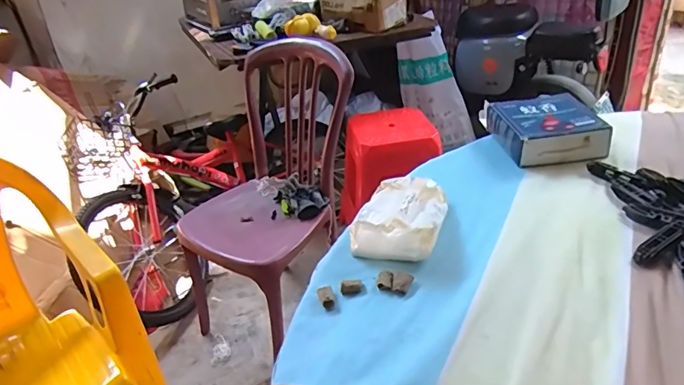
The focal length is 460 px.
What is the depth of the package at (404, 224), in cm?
58.6
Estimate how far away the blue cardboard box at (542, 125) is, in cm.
73.7
